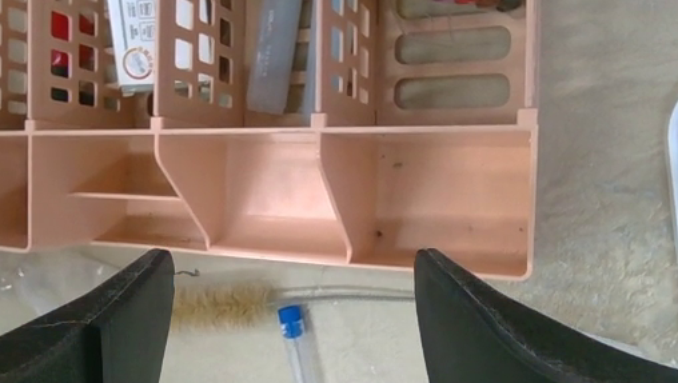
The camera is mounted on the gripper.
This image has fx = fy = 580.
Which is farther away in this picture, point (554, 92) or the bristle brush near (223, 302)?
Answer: bristle brush near (223, 302)
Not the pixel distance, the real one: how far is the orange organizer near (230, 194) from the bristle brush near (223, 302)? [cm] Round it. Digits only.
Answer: 7
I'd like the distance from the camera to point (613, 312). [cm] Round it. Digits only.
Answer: 28
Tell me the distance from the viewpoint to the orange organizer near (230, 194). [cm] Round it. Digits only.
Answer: 32
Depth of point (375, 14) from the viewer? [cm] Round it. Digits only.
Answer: 31
